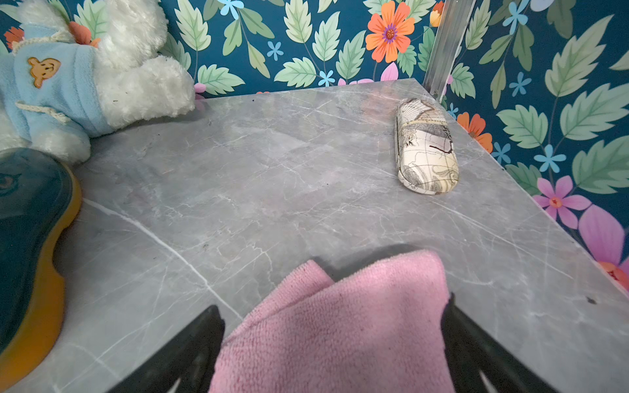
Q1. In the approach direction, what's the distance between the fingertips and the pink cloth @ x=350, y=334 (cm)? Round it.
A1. approximately 2cm

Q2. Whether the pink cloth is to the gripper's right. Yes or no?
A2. yes

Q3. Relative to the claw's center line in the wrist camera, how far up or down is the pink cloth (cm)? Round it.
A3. down by 4cm

